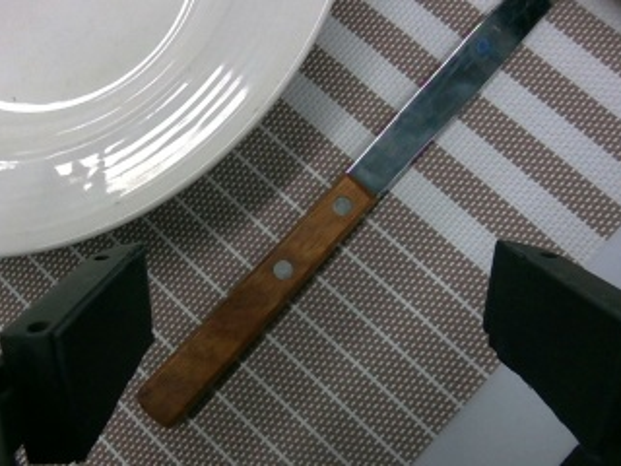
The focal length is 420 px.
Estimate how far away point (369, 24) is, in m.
0.148
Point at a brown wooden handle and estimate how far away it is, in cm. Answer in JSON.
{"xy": [229, 331], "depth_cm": 13.2}
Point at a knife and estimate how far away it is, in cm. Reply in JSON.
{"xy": [206, 354], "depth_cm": 13.2}
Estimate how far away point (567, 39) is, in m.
0.142
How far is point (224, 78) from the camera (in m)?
0.124
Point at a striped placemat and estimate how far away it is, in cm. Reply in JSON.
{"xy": [540, 169], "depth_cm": 13.9}
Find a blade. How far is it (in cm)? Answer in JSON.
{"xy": [491, 41], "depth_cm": 14.2}
